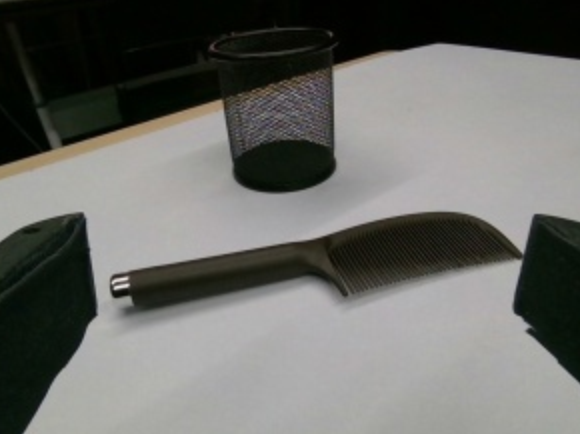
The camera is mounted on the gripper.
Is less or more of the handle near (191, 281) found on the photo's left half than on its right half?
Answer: more
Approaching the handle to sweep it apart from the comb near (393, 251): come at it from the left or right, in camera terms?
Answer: right
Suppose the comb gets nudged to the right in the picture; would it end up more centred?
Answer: no
